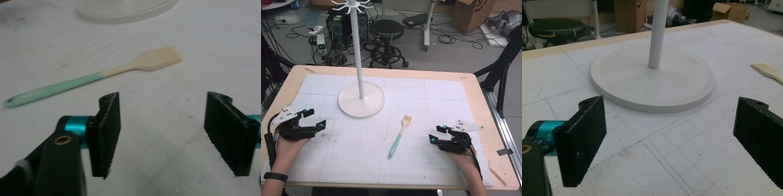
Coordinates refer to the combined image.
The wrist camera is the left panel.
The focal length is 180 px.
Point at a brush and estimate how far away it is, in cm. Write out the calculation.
Location: (93, 78)
Edge pixels: (10, 97), (178, 53)
Size in the image = sqrt((178 - 10)^2 + (97 - 53)^2) = 174 px
Real size ≈ 19.5 cm
Distance = focal length * real size / size in the image = 180 * 19.5 / 174 = 20.2 cm
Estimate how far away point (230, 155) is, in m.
0.077
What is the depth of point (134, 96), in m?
0.181
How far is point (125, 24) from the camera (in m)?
0.298
